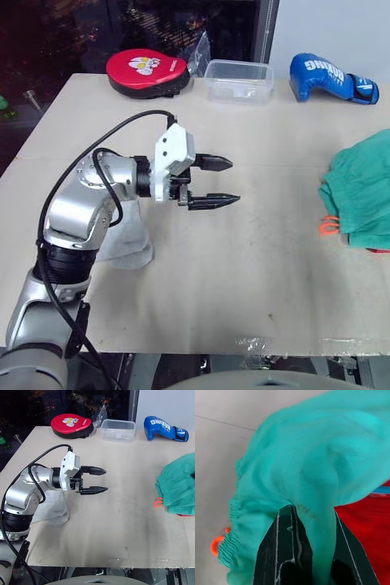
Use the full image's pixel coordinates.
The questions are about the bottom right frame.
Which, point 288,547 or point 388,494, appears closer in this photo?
point 288,547

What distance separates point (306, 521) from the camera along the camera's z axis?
0.07 metres

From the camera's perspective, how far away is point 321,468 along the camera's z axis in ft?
0.22

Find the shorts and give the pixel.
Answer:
(323, 472)

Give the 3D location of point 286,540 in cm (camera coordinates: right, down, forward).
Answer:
(-0.2, 1.9, 6.1)

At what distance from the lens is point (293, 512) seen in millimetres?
68

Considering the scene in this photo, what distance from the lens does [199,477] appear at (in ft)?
0.81

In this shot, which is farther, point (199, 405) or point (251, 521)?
point (199, 405)

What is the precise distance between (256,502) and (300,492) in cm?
5.9

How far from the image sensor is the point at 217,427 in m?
0.27

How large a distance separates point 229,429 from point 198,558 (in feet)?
0.64

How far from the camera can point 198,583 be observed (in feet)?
0.67

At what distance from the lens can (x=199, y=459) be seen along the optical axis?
25.6cm

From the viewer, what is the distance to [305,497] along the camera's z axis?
6.7 cm

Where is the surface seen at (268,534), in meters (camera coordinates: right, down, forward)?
(-0.010, 0.018, 0.066)

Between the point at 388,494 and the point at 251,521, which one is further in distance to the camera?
the point at 388,494

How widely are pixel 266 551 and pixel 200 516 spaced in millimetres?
207
